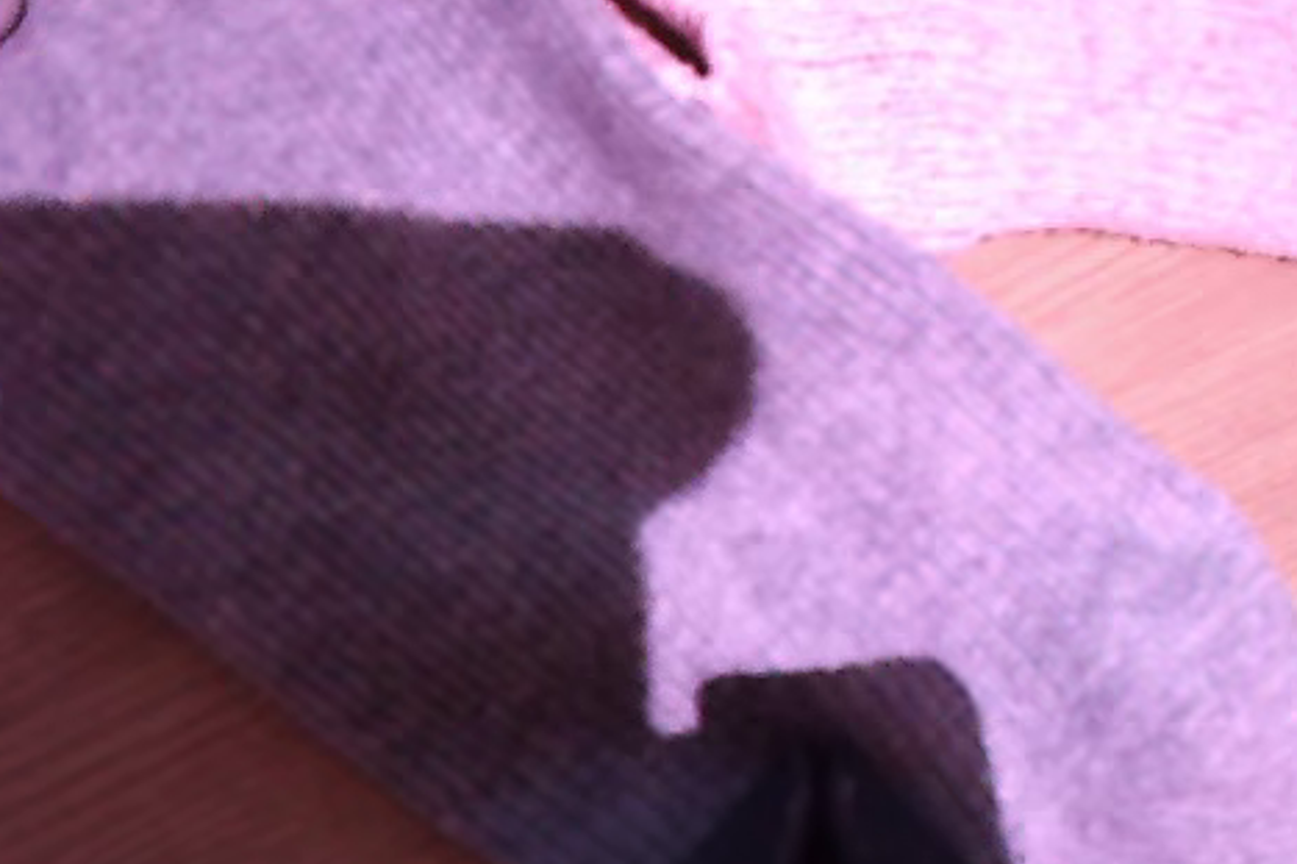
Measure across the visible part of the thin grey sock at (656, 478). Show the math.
Physical size ≈ 7.7 cm
Edges: (410, 801), (857, 215)
Size in pixels = √((857 - 410)² + (801 - 215)²) = 737 px
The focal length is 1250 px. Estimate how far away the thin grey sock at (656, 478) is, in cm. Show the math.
Distance = focal length × physical size / size in pixels = 1250 × 7.7 / 737 = 13.1 cm
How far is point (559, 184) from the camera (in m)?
0.135
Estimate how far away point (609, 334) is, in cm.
13.5
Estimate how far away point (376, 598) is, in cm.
12.5
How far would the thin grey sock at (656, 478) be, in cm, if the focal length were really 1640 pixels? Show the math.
Distance = focal length × physical size / size in pixels = 1640 × 7.7 / 737 = 17.1 cm
